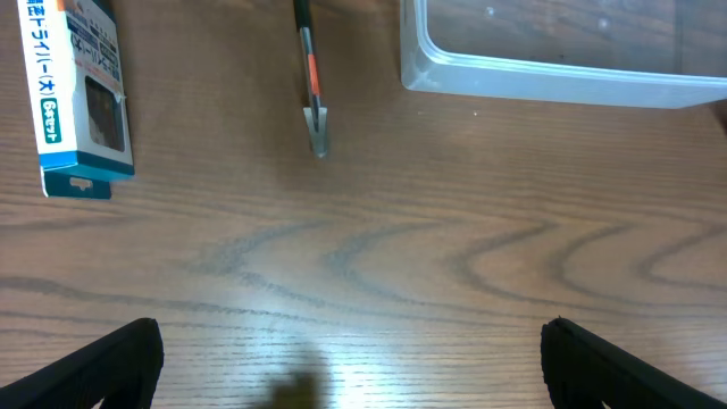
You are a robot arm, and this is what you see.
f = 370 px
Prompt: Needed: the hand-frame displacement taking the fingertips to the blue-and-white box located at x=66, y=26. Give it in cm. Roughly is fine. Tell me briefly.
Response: Roughly 18 cm left, 7 cm up and 18 cm forward.

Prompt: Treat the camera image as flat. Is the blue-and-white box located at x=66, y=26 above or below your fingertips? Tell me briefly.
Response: The blue-and-white box located at x=66, y=26 appears above the fingertips in the camera image.

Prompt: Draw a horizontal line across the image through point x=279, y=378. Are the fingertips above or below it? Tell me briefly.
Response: In the image, the fingertips are above point x=279, y=378.

